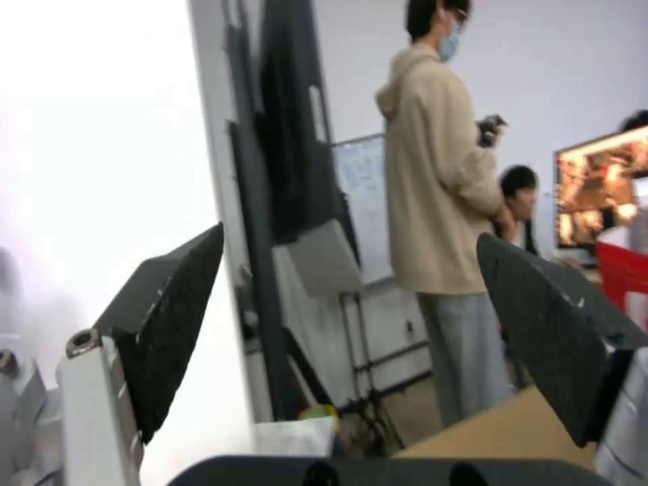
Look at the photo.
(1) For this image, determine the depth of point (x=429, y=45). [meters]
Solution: Its depth is about 1.24 metres.
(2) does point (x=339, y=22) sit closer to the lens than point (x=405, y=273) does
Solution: nope
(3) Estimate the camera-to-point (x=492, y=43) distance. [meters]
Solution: Its depth is about 3.05 metres.
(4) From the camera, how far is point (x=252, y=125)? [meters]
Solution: About 0.80 metres from the camera.
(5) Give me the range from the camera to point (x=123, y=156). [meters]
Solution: Looks like 0.59 metres.
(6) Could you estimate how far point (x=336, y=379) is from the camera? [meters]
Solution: The depth is 2.86 metres.
